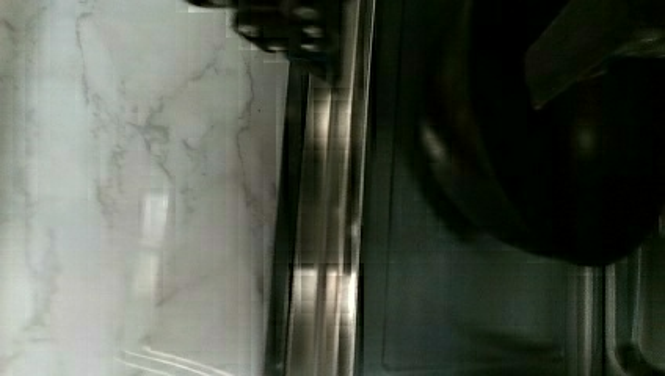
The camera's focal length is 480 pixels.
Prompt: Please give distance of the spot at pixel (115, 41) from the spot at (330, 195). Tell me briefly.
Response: I get 0.122 metres.

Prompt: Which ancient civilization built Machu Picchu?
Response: The Inca

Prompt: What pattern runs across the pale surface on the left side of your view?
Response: Grey marble-like veins

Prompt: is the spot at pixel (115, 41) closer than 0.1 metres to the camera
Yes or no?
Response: no

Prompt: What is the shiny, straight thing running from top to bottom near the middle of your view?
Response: It is a metallic strip or rail.

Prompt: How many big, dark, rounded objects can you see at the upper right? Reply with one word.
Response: One

